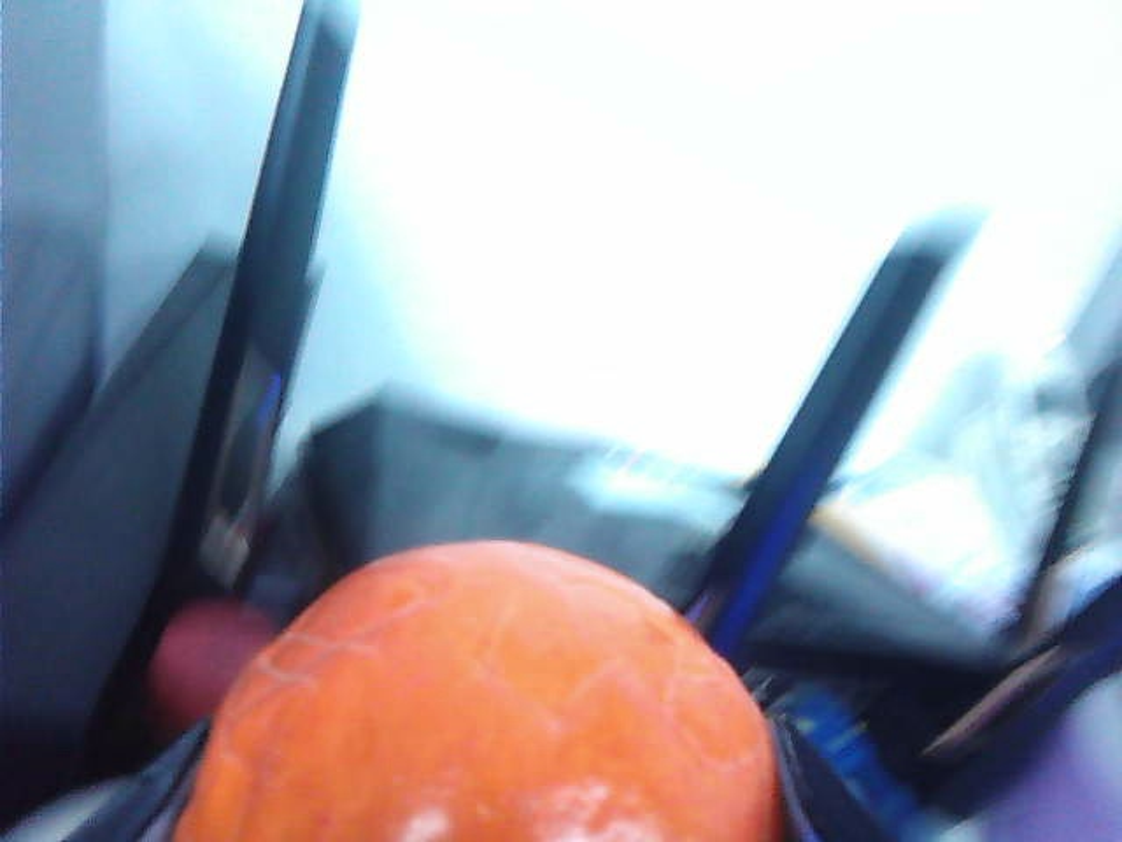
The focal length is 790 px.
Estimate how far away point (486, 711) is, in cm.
7.8
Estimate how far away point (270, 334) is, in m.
0.217
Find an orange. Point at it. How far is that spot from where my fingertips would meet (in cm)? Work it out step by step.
Where the fingertips would meet: at (496, 728), depth ≈ 9.6 cm
Orange: at (482, 704), depth ≈ 7.8 cm
Forward = object depth − fingertip depth = 7.8 − 9.6 = -1.8 cm
Right of the fingertips ≈ 0.0 cm
Down from the fingertips ≈ -0.9 cm
Distance = √(forward² + right² + down²) = √((-1.8)² + 0.0² + (-0.9)²) = 2.0 cm
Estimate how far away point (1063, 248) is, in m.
0.519
